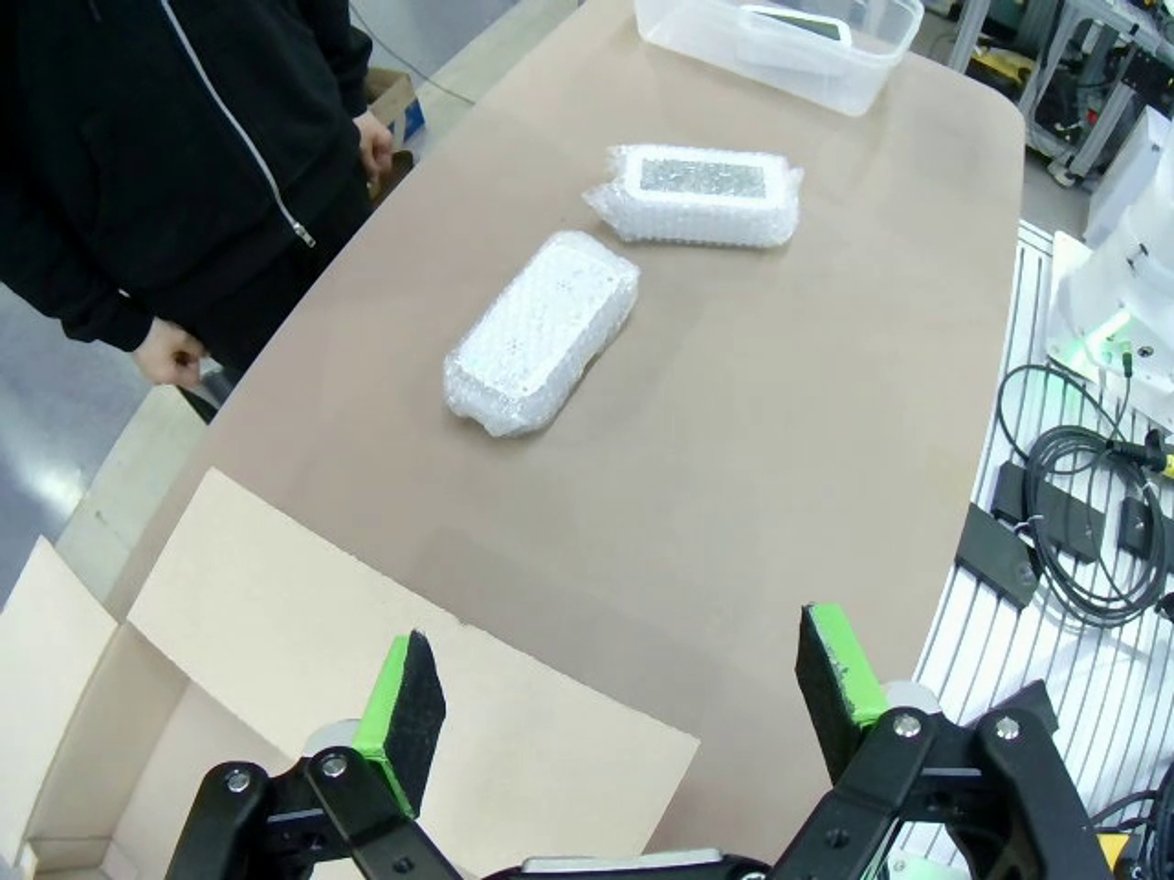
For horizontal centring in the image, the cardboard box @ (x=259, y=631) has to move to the right.
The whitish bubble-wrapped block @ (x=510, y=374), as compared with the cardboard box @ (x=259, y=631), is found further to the right in the image.
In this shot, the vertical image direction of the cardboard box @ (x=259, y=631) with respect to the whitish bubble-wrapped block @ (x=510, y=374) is down.
